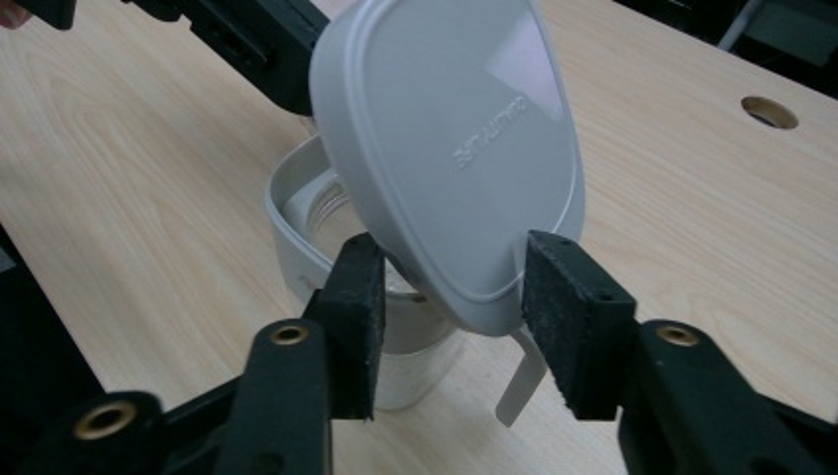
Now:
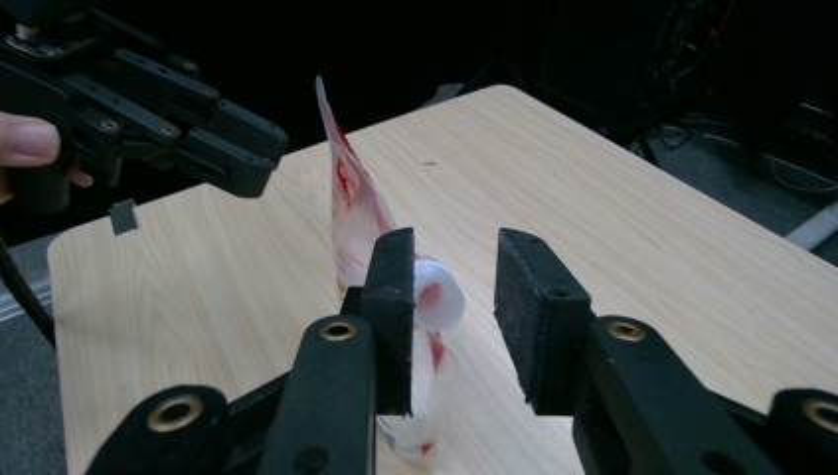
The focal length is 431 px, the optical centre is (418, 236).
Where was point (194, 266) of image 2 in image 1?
[94, 42]
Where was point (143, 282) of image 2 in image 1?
[29, 54]
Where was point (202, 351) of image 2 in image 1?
[124, 105]
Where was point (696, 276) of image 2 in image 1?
[595, 44]
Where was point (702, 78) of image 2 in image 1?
out of view
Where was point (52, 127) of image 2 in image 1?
out of view
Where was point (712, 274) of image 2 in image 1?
[608, 43]
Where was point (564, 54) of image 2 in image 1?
out of view
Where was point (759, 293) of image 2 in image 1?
[644, 55]
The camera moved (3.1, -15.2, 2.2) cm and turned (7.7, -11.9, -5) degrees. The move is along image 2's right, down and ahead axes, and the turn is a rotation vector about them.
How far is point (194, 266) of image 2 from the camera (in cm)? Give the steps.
In image 1: (94, 42)
Lens distortion: small
Without the rotation = (94, 42) rotated by (-7.7, 11.9, 5) degrees = (240, 106)
Shift in y = 106 - 266 = -160 px
Pixels from centre = 106 - 236 = -130 px
Depth = (focal length * move down - pixels from centre * move ahead) / shift = (431 * (-15.2) - (-130) * 2.2) / (-160) = (-6551.2 - (-286)) / (-160) = -6265.2 / (-160) = 39.2 cm
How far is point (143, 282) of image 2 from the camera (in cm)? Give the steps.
In image 1: (29, 54)
Lens distortion: small
Without the rotation = (29, 54) rotated by (-7.7, 11.9, 5) degrees = (191, 115)
Shift in y = 115 - 282 = -167 px
Pixels from centre = 115 - 236 = -121 px
Depth = (focal length * move down - pixels from centre * move ahead) / shift = (431 * (-15.2) - (-121) * 2.2) / (-167) = (-6551.2 - (-266.2)) / (-167) = -6285 / (-167) = 37.6 cm
